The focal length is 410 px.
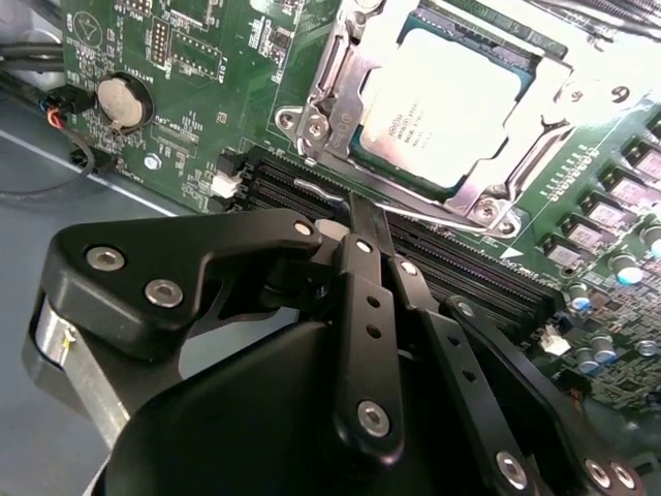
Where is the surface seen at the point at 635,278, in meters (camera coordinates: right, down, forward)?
(0.113, 0.012, 0.149)

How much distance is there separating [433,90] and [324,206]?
0.061 metres

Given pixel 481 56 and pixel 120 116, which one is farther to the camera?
pixel 120 116

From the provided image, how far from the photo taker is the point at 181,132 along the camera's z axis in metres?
0.174

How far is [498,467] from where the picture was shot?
66 millimetres

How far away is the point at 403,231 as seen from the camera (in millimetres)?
171

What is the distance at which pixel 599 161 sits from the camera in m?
0.137

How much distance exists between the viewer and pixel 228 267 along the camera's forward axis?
97 mm

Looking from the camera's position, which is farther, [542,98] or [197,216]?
[542,98]

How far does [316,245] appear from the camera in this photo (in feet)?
0.388

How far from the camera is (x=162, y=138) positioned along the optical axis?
0.584 feet

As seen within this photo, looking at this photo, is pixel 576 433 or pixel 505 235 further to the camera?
pixel 505 235

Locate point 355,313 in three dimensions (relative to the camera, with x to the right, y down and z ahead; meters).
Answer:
(0.006, 0.015, 0.089)

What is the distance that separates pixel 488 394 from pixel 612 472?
0.092ft

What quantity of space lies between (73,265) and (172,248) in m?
0.019

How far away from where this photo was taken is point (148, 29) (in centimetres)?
15.2

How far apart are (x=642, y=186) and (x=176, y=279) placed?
0.473ft

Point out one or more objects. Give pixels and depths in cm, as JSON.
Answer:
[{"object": "round coin battery", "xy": [123, 100], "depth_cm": 16.5}, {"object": "green motherboard", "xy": [207, 61], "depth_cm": 15.3}, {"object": "cpu", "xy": [441, 102], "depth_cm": 13.2}]
